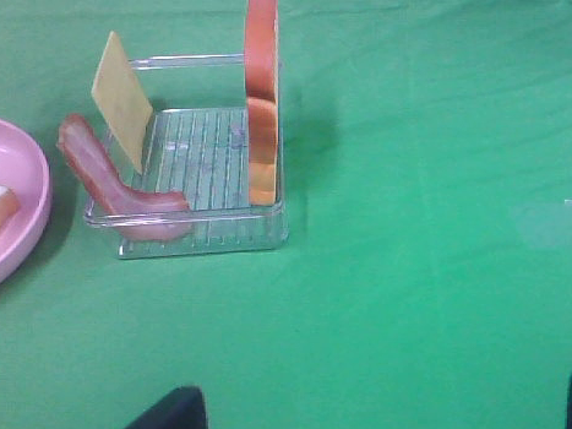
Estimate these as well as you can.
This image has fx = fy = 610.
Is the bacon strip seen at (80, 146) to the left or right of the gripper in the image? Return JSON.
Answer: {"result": "left"}
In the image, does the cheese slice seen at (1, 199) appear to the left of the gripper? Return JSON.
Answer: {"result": true}
